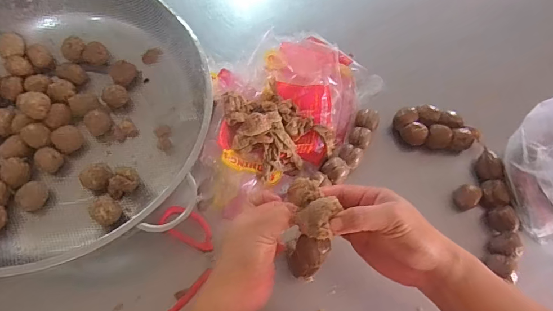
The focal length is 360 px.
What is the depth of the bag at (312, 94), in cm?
52.4
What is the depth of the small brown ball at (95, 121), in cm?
50.6
